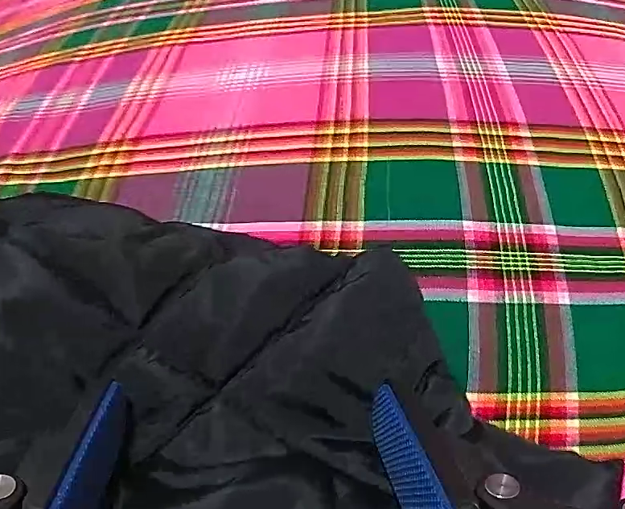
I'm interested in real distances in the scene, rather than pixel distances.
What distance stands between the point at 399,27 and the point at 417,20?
0.060 feet

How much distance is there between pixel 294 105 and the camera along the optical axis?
10.85 inches

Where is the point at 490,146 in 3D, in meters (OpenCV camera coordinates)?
(0.092, -0.054, 0.238)

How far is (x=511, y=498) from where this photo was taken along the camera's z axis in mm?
75

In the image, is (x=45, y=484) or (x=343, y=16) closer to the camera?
(x=45, y=484)

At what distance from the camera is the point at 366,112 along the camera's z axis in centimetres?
26.4

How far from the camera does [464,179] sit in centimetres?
22.7

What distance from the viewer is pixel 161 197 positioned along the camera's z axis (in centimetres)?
24.5

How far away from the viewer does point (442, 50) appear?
0.966ft

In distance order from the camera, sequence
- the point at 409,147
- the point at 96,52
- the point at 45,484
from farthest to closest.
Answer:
the point at 96,52 > the point at 409,147 > the point at 45,484

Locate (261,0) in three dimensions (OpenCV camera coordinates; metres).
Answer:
(-0.037, -0.214, 0.377)

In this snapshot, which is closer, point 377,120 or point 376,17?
point 377,120

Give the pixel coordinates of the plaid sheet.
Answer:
(491, 87)

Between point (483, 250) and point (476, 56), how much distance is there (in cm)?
15.3

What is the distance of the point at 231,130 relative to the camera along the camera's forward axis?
27.0 centimetres

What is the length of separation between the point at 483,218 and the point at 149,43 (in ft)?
0.960

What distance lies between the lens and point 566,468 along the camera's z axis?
0.125 metres
